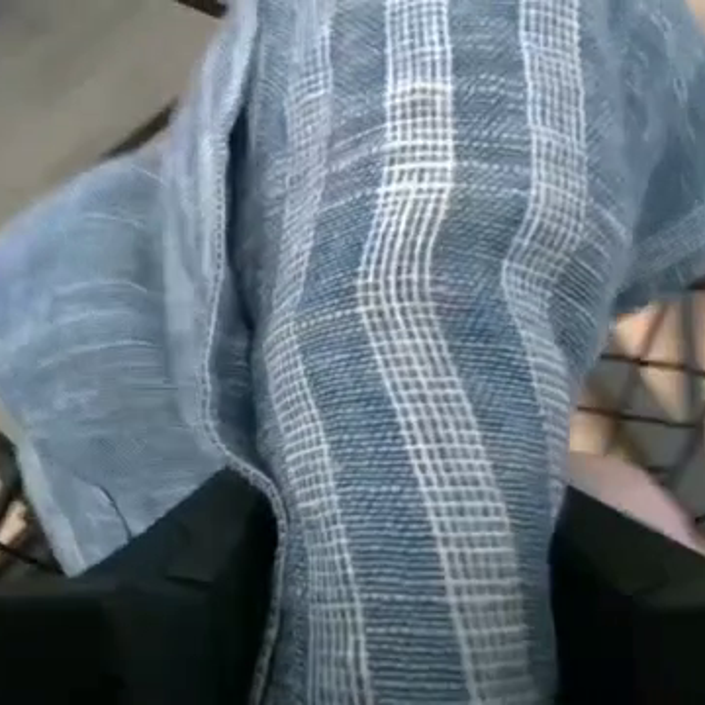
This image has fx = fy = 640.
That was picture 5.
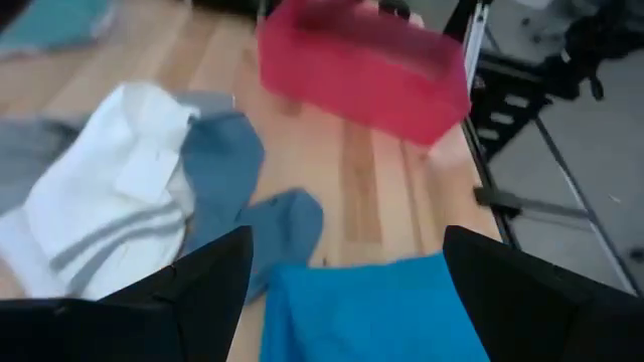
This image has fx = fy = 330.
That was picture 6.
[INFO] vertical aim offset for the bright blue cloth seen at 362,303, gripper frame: 13 centimetres down.
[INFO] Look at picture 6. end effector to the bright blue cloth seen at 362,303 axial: 12 centimetres.
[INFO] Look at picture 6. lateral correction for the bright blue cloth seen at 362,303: Right.
